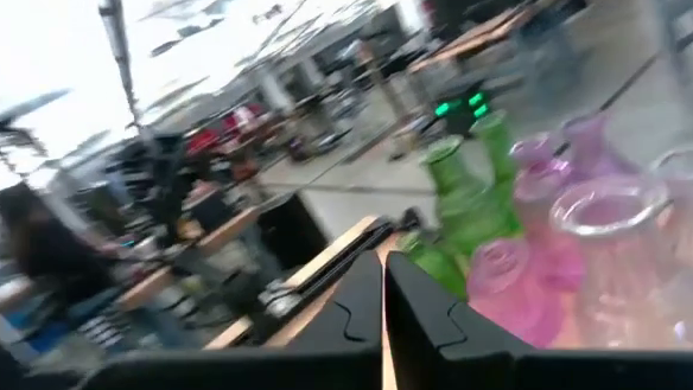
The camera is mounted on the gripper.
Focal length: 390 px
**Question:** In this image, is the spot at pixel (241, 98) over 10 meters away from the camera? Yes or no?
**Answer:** No.

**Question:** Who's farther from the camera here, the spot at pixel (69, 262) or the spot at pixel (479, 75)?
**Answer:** Of the pair the spot at pixel (69, 262) and the spot at pixel (479, 75), the one farther out is the spot at pixel (479, 75).

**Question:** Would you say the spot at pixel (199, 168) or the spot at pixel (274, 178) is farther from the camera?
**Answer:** Comparing how far the spot at pixel (199, 168) and the spot at pixel (274, 178) are from the camera, the farther is the spot at pixel (274, 178).

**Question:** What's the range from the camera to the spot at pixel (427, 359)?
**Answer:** The depth at the spot at pixel (427, 359) is 0.07 meters.

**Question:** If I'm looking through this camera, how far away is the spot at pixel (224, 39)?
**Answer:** In this image, the depth of the spot at pixel (224, 39) is roughly 4.97 meters.

